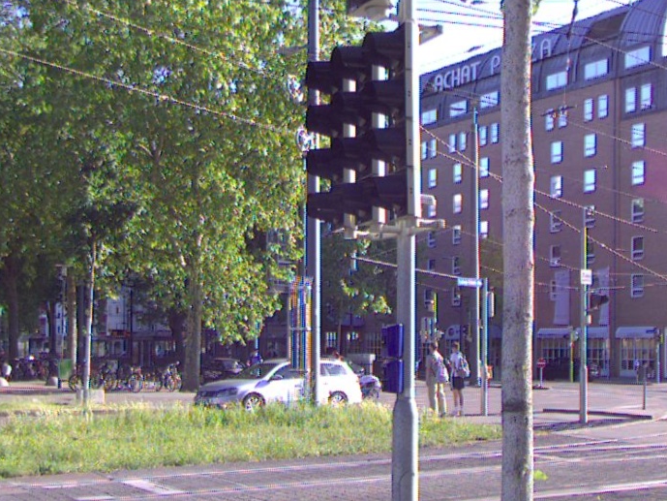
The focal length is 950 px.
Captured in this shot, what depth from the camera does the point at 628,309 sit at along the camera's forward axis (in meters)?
74.2

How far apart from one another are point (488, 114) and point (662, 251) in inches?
2869

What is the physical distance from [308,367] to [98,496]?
470 inches

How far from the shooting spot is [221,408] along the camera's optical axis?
1954 centimetres

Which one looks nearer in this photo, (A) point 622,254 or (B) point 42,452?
(B) point 42,452

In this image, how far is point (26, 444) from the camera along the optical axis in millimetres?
14075

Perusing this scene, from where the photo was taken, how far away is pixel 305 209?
19.7ft

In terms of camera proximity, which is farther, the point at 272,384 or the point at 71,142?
the point at 71,142

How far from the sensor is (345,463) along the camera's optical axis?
13.0 metres

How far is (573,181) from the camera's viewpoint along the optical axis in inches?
3118

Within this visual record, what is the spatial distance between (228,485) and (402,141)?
632 cm

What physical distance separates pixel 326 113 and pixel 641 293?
71398mm

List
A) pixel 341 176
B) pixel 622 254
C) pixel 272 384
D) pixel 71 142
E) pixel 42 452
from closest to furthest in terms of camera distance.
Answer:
pixel 341 176, pixel 42 452, pixel 272 384, pixel 71 142, pixel 622 254

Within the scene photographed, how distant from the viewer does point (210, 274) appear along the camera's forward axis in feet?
119

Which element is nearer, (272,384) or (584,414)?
(272,384)

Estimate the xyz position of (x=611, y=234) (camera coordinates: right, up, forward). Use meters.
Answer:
(21.52, 1.04, 75.80)

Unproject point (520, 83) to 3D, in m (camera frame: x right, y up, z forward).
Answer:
(0.62, 0.53, 3.27)

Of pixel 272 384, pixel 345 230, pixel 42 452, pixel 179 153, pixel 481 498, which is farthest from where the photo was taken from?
pixel 179 153

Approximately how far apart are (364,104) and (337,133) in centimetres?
44

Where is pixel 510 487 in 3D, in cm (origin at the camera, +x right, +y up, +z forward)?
(209, -269, 1121)

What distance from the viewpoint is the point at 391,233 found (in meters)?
5.96

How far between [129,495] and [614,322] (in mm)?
69145

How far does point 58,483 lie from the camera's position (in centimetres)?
1087
